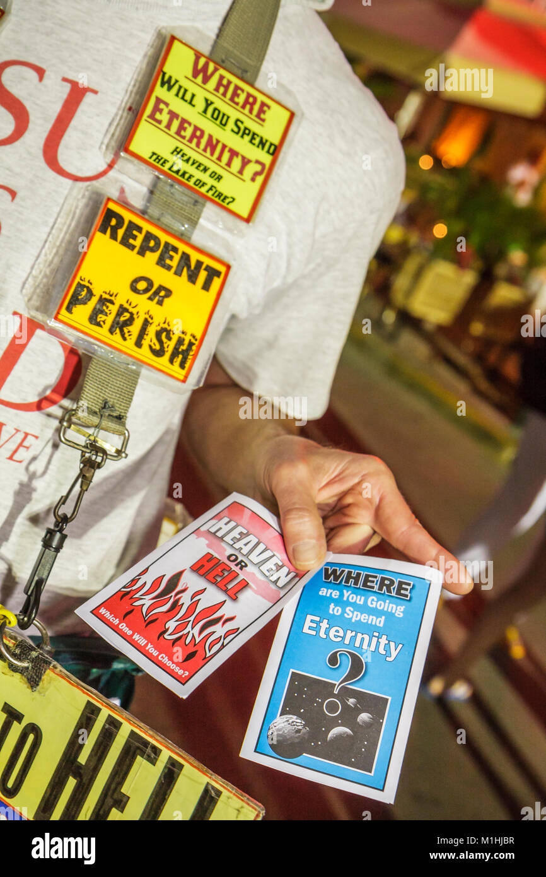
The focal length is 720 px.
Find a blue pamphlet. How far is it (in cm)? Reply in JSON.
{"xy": [346, 675], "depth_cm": 41.1}
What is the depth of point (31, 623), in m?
0.438
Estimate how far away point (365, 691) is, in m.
0.408
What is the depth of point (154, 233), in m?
0.516
